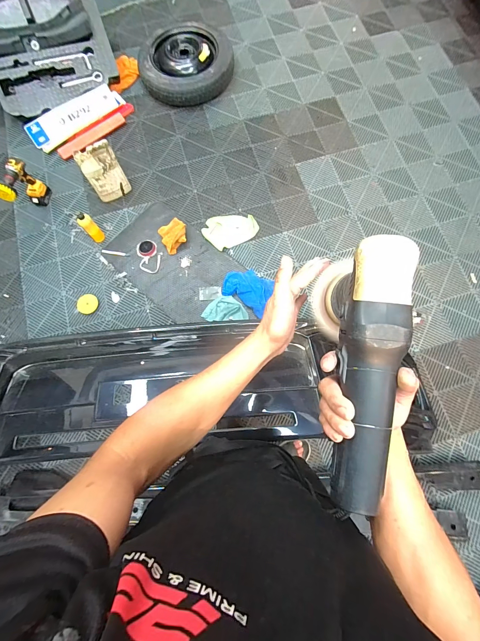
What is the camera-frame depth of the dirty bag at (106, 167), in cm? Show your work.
Opposite edges: (89, 146), (117, 199)
Physical span across the view ≈ 29.8 cm
Span in the image = sqrt((117 - 89)^2 + (199 - 146)^2) = 60 px
Focal length ≈ 290 px
Distance from the camera = focal length * physical span / span in the image = 290 * 29.8 / 60 = 144.0 cm
